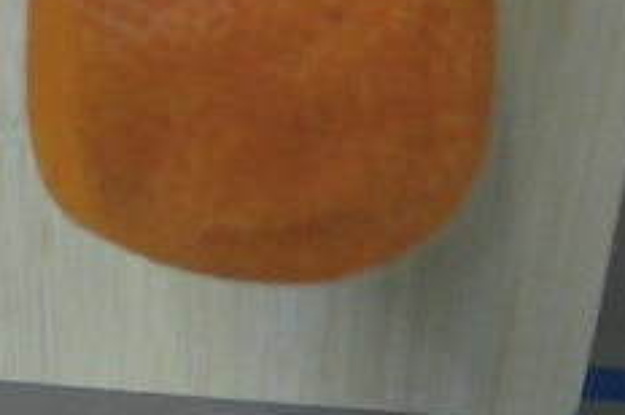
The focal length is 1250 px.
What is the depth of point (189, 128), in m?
0.17
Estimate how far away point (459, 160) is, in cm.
17.6
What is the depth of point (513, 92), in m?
0.22
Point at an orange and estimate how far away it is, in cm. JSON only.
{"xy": [262, 1], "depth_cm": 16.3}
